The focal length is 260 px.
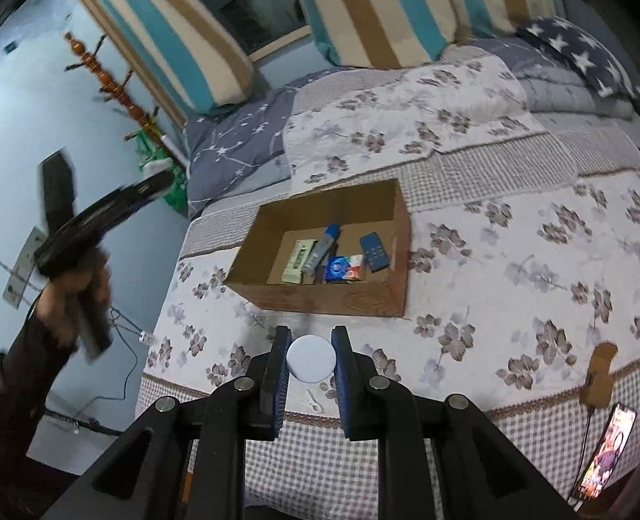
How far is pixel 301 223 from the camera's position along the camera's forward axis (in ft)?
2.06

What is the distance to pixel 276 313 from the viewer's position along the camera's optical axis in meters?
0.55

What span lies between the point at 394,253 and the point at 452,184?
0.964ft

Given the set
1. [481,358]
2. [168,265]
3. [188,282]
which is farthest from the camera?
[168,265]

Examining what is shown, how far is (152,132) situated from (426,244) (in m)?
1.31

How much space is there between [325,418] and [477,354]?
26.6 cm

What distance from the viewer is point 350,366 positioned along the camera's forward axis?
92 millimetres

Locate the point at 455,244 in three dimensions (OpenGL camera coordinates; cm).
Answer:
(25.9, 3.0, -44.7)

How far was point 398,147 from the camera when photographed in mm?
667

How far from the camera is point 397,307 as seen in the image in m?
0.40

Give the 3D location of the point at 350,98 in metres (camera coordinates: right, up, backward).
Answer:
(0.103, 0.522, -0.720)

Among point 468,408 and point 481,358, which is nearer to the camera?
point 468,408

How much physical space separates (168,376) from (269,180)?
0.70 metres

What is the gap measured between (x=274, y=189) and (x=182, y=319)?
51.1 centimetres

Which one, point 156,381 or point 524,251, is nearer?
point 524,251

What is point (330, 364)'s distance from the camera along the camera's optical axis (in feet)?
0.33

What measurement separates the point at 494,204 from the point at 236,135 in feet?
3.12

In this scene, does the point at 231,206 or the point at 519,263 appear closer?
the point at 519,263

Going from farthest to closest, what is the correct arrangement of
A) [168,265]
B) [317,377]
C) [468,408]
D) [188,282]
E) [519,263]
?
[168,265] → [188,282] → [519,263] → [317,377] → [468,408]

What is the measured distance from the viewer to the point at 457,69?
57.1 cm

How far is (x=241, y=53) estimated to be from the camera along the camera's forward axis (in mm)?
818

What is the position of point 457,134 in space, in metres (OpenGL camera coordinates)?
(0.391, 0.355, -0.601)

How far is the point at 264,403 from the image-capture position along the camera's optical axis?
0.07m
